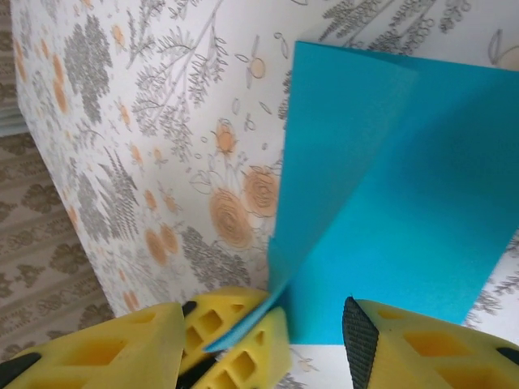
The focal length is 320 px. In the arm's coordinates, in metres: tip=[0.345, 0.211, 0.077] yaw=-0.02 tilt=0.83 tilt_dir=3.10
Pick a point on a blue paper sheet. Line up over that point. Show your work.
Blue paper sheet: at (399, 215)
Going straight down, the gripper lands at: (368, 240)
Offset right in the image ≈ 0.010 m
Offset up in the image ≈ 0.014 m
Image right, in the arm's axes = (cos(yaw), sin(yaw)) = (cos(-0.02), sin(-0.02)) = (1.000, -0.020)
Image up, in the arm's axes = (-sin(yaw), cos(yaw)) = (0.020, 1.000)
Move = offset right × image right + offset up × image up = 0.010 × (1.000, -0.020) + 0.014 × (0.020, 1.000) = (0.010, 0.014) m
Target = tip + move = (0.345, 0.211) + (0.010, 0.014) = (0.355, 0.225) m
Length of the move = √(0.010² + 0.014²) = 0.017 m
Lined up before moving (within 0.02 m)? 0.017 < 0.02, so yes
